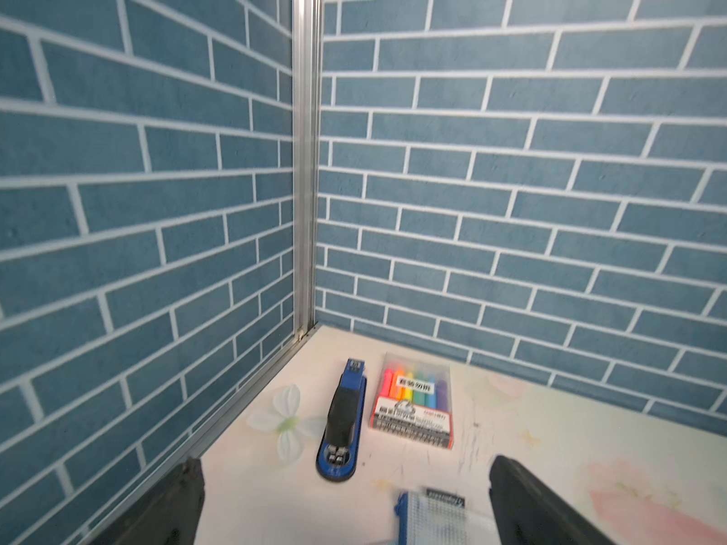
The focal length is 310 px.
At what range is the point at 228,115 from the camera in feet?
1.110

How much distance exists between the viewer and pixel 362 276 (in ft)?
1.743

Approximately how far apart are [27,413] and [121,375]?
2.59 inches

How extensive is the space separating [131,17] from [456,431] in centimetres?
47.6

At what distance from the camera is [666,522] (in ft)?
0.962

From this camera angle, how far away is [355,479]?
0.953 feet

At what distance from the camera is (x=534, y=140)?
40.4 cm

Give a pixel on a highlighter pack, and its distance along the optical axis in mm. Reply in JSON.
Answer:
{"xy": [415, 400], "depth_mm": 378}

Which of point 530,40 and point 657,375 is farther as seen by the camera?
point 657,375

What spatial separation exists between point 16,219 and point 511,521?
0.291m

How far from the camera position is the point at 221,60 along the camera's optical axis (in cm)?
31.8

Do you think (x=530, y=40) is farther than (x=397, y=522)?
Yes

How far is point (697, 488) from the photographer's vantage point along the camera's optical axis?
33.3 centimetres

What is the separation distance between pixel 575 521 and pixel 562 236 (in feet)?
1.415

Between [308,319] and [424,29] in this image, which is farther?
[308,319]

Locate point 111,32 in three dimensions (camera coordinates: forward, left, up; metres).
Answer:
(0.218, 0.182, 0.162)

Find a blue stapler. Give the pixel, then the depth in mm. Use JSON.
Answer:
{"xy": [342, 425], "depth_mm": 292}

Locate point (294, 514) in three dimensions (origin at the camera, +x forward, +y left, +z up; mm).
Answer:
(255, 61, -199)

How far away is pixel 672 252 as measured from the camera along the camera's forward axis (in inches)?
15.79
